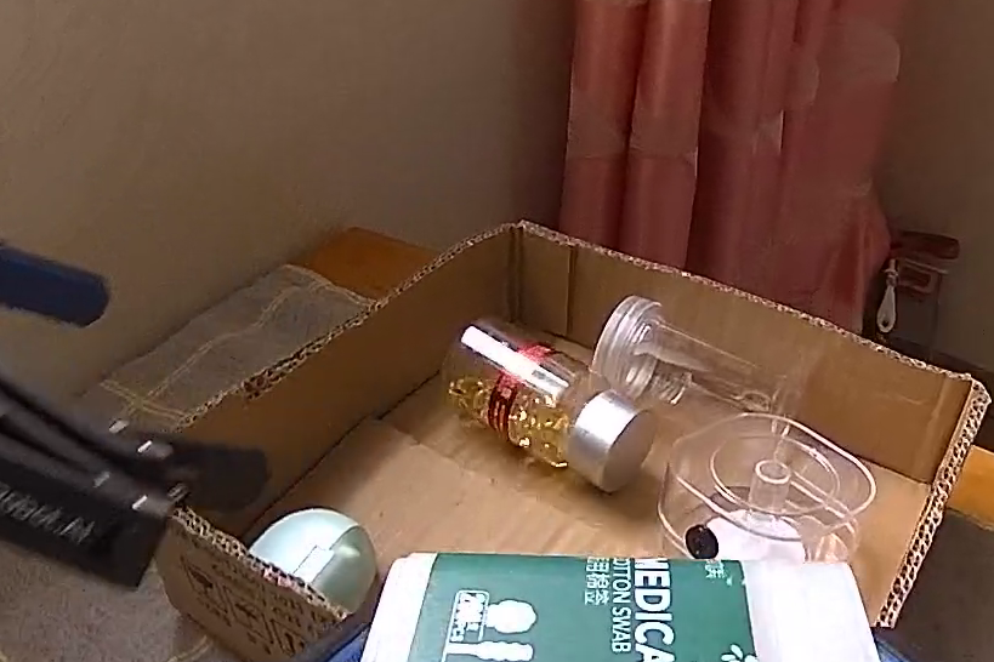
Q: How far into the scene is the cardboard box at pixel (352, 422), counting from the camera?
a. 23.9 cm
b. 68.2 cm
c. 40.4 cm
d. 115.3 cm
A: c.
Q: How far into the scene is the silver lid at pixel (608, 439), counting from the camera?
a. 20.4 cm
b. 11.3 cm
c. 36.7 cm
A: c.
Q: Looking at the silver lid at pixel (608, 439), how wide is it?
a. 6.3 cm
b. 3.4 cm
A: b.
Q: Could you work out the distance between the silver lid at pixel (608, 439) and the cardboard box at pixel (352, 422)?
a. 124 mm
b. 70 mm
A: a.
